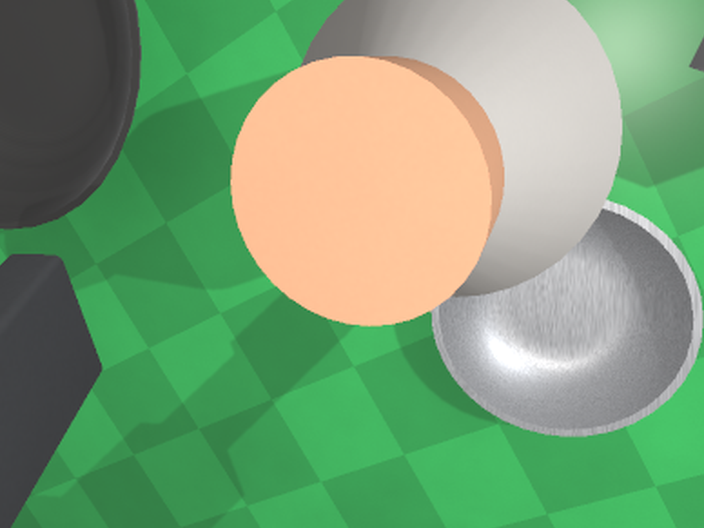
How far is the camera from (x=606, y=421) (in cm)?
22.1

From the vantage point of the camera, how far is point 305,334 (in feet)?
0.915

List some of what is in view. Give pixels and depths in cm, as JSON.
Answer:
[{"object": "bottle", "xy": [418, 156], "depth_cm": 6.4}, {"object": "bowl", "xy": [581, 332], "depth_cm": 23.2}]

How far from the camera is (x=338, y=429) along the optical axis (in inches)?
11.38

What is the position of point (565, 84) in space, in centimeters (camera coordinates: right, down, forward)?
(3.2, -2.7, 9.1)

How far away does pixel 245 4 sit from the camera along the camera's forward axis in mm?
240

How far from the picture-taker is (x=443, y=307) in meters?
0.230

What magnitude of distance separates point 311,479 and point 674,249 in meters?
0.199

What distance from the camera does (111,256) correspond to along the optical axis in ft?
0.987

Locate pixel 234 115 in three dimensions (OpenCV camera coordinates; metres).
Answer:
(-0.048, -0.061, 0.257)

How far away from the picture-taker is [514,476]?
10.48 inches

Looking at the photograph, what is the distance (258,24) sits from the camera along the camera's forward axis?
241mm
